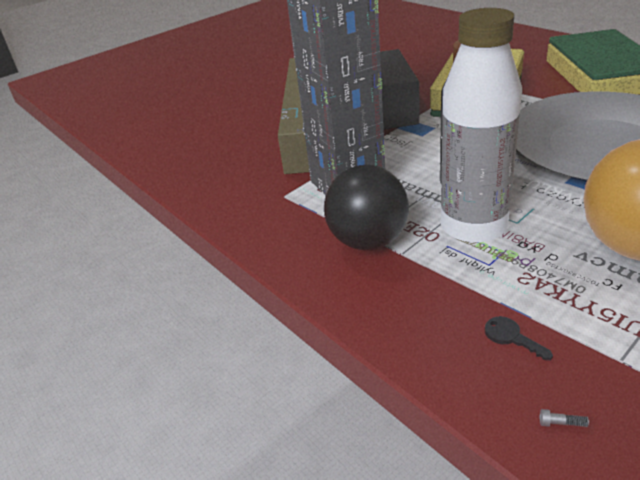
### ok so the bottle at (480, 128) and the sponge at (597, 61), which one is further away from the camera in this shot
Looking at the bottle at (480, 128) and the sponge at (597, 61), the one further back is the sponge.

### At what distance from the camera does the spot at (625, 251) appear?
The camera is separated from the spot at (625, 251) by 35.4 centimetres.

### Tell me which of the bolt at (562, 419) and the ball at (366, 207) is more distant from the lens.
Between the bolt at (562, 419) and the ball at (366, 207), the greater distance from the camera belongs to the ball.

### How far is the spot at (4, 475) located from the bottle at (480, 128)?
In the real scene, the spot at (4, 475) and the bottle at (480, 128) are separated by 117.7 centimetres, point to point.

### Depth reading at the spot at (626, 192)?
In this image, the depth of the spot at (626, 192) is roughly 33.6 centimetres.

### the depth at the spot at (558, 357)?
In this image, the depth of the spot at (558, 357) is roughly 31.9 centimetres.

